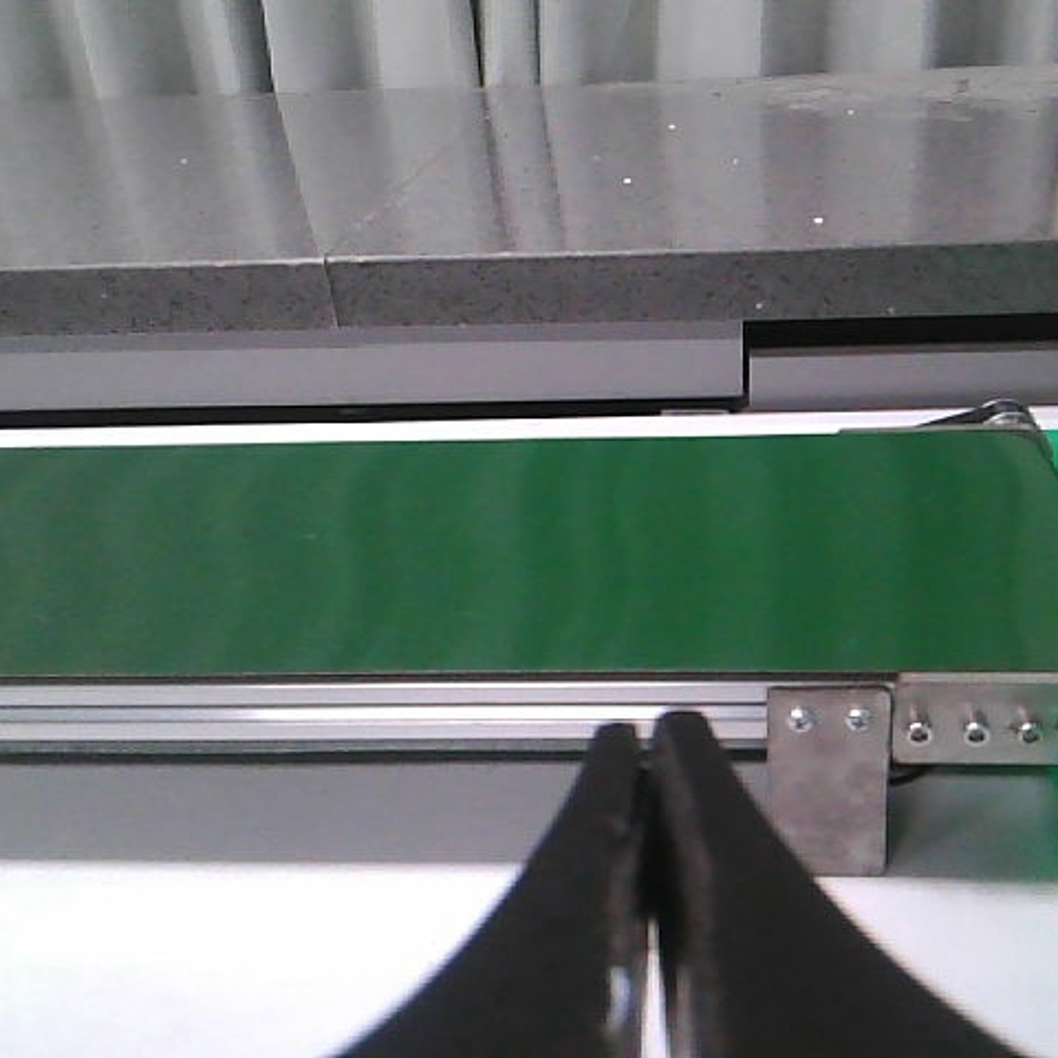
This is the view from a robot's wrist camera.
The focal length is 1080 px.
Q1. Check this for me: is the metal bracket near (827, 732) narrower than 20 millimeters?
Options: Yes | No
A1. No

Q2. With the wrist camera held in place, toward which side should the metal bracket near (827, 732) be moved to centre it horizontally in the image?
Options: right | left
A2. left

